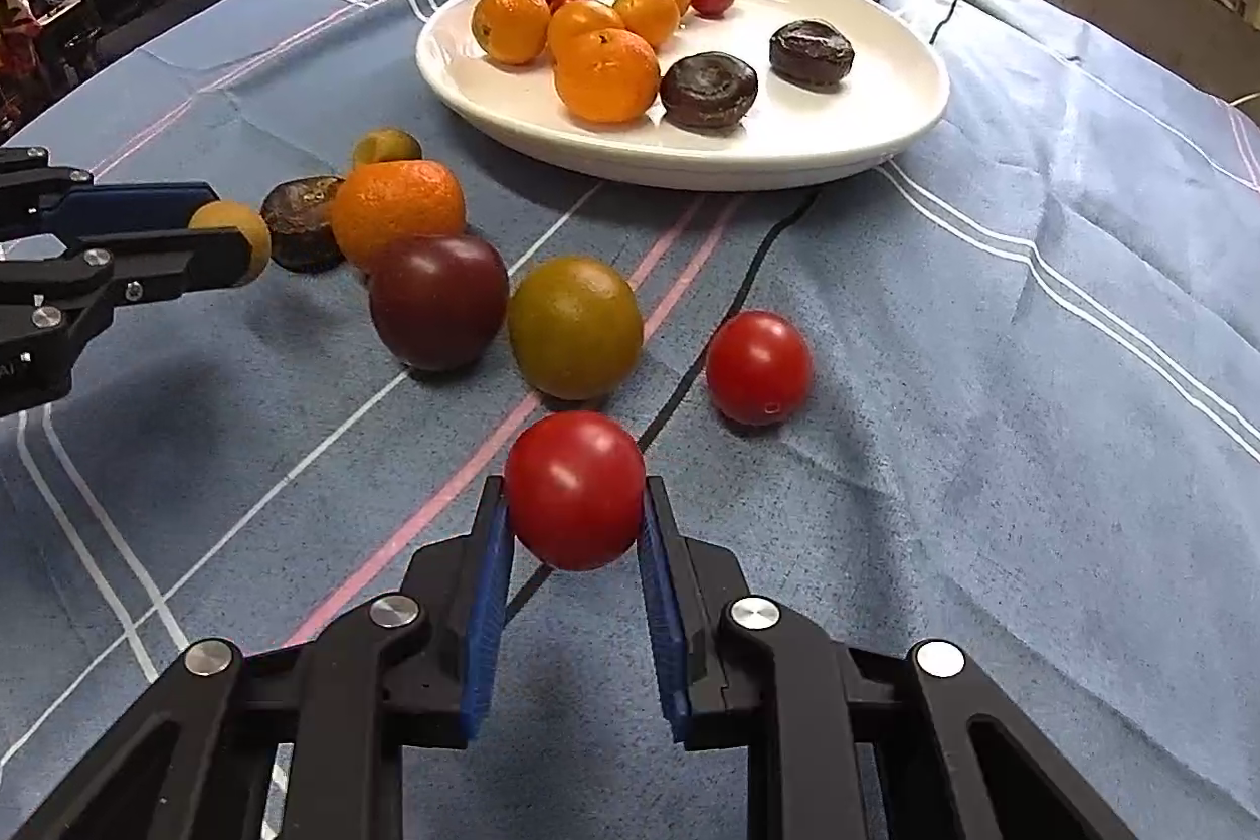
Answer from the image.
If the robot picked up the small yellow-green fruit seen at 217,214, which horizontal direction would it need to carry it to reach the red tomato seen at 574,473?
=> right
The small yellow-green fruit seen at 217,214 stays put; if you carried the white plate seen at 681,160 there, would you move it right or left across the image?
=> left
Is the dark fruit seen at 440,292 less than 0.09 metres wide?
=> Yep
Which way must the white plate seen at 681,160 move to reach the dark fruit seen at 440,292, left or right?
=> left
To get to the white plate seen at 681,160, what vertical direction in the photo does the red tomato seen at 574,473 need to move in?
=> up
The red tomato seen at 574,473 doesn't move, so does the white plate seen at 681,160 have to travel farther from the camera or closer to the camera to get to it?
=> closer
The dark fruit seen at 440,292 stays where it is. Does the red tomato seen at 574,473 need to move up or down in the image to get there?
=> up
